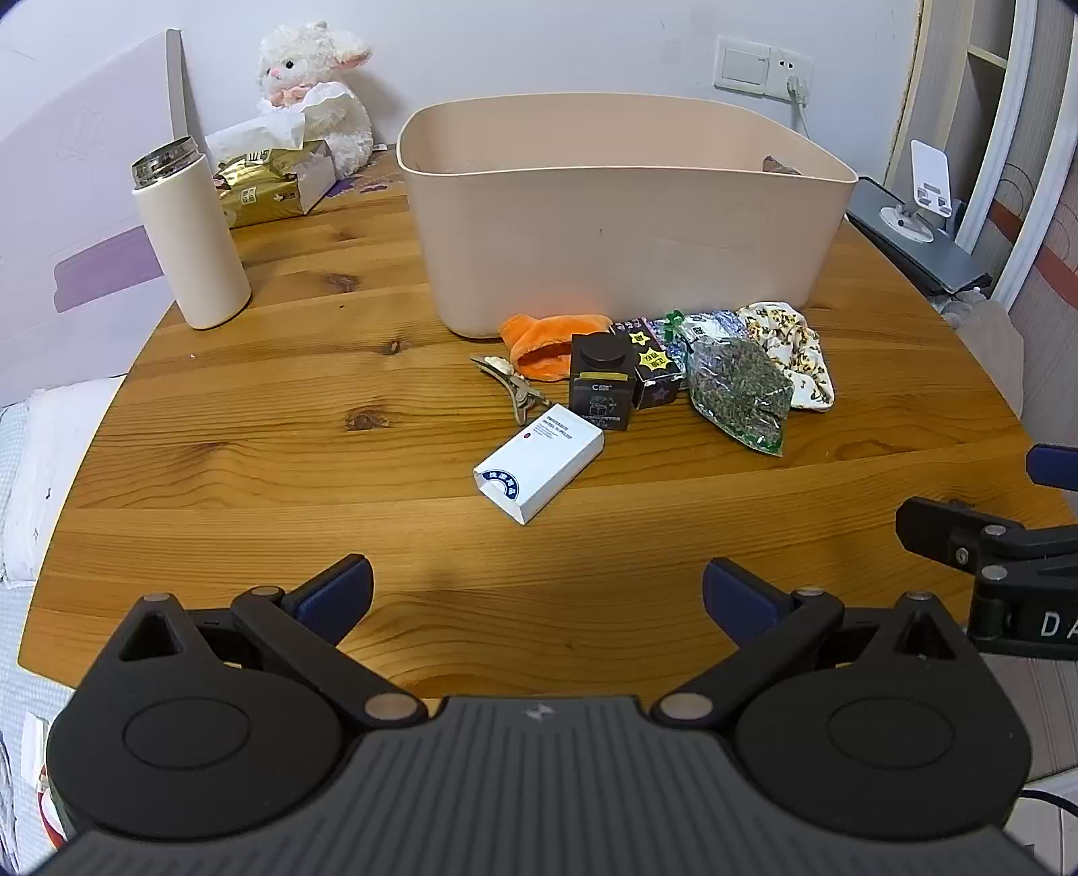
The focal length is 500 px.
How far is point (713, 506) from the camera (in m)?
0.237
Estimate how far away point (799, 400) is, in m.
0.269
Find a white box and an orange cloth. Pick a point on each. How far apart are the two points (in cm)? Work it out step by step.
White box: at (525, 472), depth ≈ 23.3 cm
Orange cloth: at (540, 345), depth ≈ 27.8 cm
Offset in the image plane ≈ 6.8 cm
Depth offset = 27.8 - 23.3 = 4.5 cm
Straight-line distance = sqrt(offset in the image plane^2 + depth offset^2) = sqrt(6.8^2 + 4.5^2) = 8.2 cm
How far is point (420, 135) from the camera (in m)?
0.333
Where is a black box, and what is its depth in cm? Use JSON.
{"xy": [660, 378], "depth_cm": 26.3}
